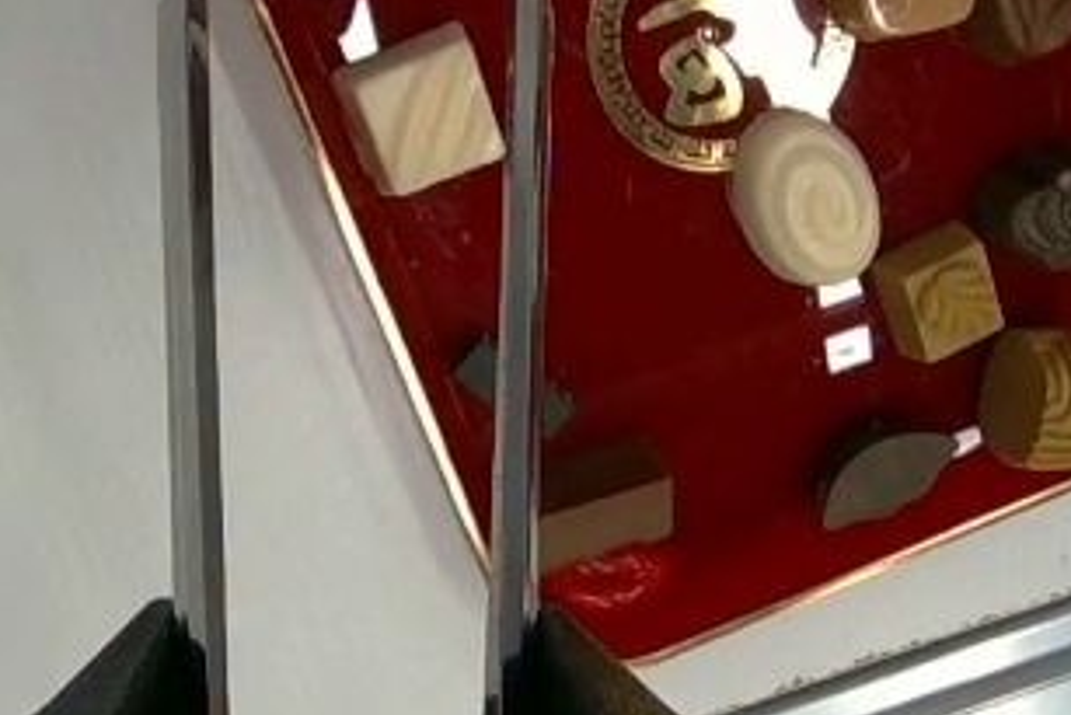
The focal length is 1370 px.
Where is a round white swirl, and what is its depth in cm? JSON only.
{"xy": [804, 190], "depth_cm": 27.2}
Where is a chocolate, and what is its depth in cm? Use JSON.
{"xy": [1051, 207], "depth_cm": 27.7}
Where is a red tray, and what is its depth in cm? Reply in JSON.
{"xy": [685, 350], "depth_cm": 29.5}
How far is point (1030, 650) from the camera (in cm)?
33.9
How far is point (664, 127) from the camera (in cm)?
27.7
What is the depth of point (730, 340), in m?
0.29
